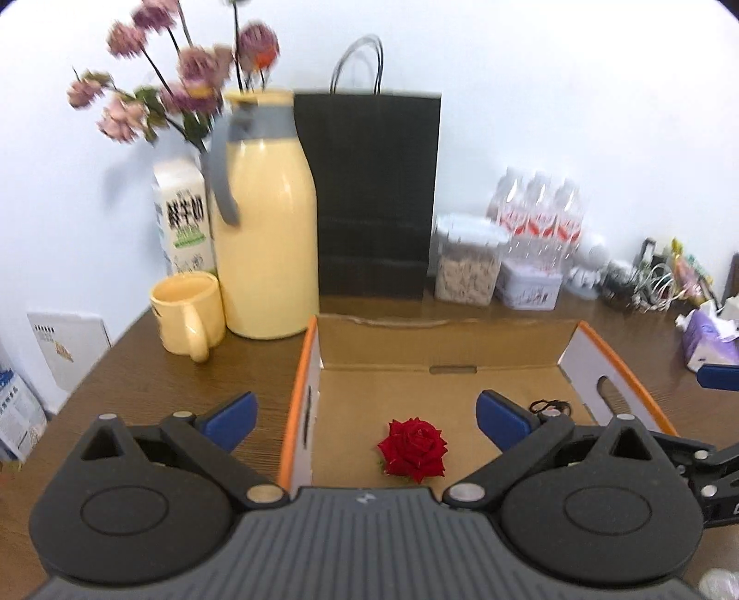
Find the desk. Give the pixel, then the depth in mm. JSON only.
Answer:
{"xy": [139, 369], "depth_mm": 359}

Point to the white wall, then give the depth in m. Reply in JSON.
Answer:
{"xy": [554, 93], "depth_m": 0.488}

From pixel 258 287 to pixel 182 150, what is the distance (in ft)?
1.288

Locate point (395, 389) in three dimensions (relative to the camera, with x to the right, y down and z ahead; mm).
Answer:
(30, 87, 364)

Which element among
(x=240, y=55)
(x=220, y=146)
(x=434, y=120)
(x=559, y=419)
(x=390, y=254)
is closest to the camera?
(x=559, y=419)

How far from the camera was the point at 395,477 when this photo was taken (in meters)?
0.264

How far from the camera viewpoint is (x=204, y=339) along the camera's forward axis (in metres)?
0.357

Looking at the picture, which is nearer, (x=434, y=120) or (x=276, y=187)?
(x=276, y=187)

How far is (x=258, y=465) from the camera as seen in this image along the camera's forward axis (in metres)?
0.266

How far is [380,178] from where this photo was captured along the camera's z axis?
1.588 feet

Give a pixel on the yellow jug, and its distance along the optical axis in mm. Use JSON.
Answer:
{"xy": [263, 222], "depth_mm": 374}

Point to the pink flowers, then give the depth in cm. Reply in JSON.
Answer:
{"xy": [185, 74], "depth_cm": 31.4}

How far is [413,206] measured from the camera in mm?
498

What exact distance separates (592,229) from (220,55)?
74.5 centimetres

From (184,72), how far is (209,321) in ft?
1.072

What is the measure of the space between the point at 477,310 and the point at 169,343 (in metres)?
0.457

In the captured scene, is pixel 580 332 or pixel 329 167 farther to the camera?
pixel 329 167

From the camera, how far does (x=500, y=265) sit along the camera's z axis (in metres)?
0.516

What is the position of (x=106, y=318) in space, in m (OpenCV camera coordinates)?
(-0.705, 0.025, 0.734)

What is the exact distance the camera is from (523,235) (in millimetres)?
573

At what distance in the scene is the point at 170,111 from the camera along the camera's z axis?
15.86 inches
